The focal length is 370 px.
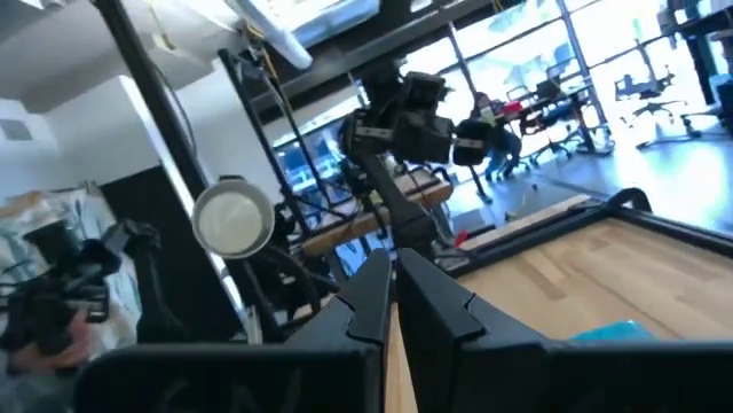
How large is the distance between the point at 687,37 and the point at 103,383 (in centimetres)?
437.0

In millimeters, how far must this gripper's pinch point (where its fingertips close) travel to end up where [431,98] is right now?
423

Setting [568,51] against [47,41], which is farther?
[568,51]

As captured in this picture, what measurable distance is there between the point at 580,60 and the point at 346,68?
264.1 cm

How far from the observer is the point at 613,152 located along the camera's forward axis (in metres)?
3.734

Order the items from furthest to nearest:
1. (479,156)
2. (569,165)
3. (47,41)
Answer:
1. (569,165)
2. (47,41)
3. (479,156)

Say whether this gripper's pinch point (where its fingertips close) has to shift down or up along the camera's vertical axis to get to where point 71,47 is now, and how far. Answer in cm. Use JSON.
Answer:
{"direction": "up", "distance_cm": 119.4}

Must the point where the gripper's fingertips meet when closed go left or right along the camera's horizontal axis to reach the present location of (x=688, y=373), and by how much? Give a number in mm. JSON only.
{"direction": "right", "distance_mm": 20}

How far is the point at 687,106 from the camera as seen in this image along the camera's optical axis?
3.488 m

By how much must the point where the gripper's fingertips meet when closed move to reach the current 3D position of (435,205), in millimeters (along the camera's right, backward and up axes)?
(301, -1514, 22)

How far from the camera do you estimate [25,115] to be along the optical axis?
9.991 feet

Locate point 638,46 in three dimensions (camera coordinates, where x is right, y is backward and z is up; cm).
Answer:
(294.6, -394.7, 171.8)

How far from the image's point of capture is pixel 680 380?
0.035 metres

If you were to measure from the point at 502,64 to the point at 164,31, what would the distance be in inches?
136.30

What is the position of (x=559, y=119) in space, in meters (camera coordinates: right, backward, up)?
(2.225, -4.210, 0.989)

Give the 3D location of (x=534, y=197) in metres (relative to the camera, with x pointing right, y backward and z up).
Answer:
(1.487, -3.241, 0.078)

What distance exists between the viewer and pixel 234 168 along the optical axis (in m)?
3.482

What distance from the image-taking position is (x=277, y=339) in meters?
0.759

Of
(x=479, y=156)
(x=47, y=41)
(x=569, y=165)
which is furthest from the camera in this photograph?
(x=569, y=165)

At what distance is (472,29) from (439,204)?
3464 millimetres

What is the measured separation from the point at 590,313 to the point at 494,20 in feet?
14.975

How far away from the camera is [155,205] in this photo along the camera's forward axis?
2.634m

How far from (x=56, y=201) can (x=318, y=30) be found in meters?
2.877

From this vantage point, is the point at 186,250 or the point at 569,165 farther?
the point at 569,165

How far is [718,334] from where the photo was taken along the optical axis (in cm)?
36.6

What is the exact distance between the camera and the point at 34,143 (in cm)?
300.7

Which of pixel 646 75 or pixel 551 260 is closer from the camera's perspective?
pixel 551 260
